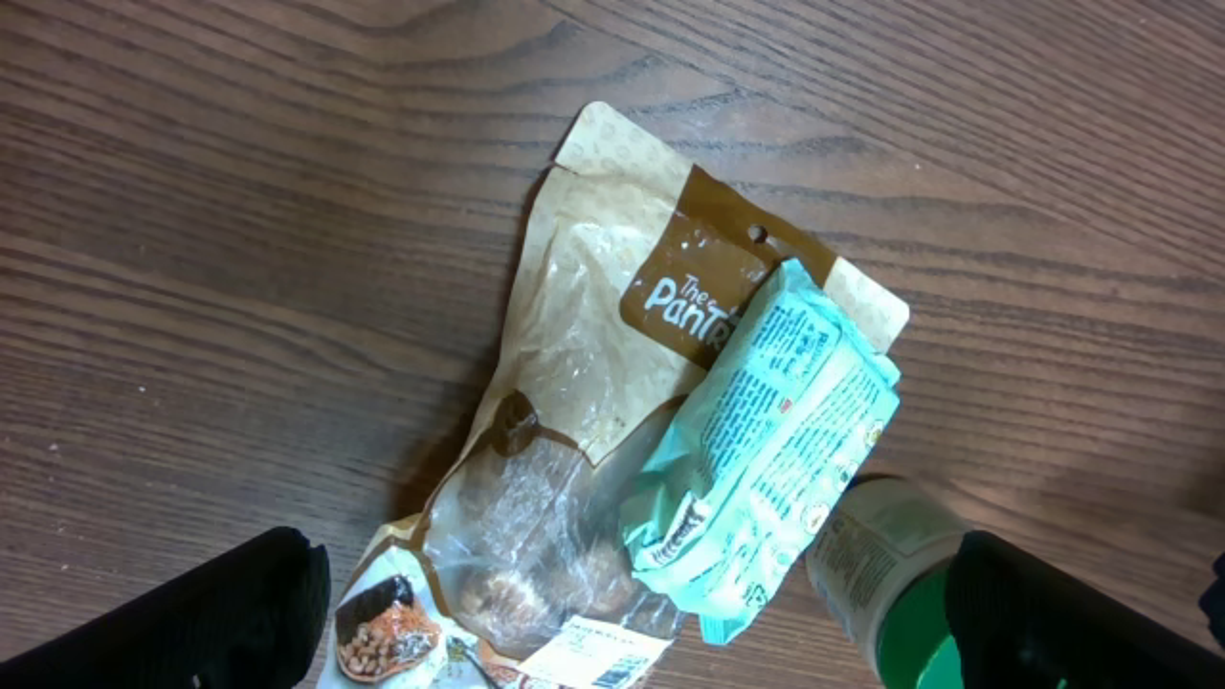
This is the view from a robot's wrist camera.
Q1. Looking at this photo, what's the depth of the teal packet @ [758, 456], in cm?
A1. Estimated at 21.4 centimeters.

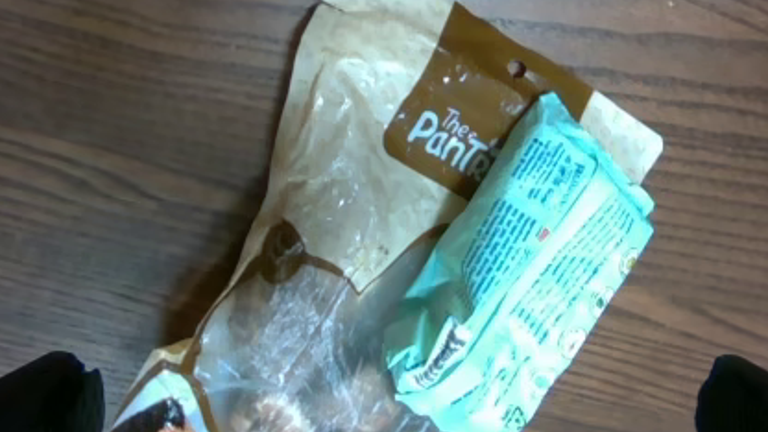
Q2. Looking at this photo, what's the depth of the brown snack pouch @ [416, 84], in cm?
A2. Estimated at 21.4 centimeters.

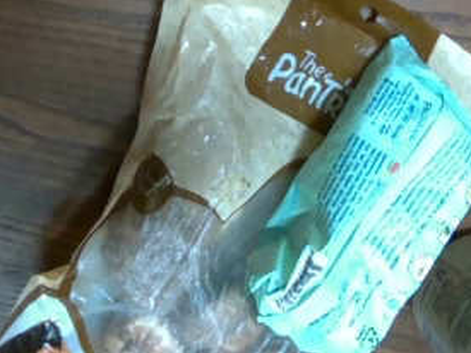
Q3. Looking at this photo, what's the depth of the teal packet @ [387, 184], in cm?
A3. Estimated at 21.5 centimeters.

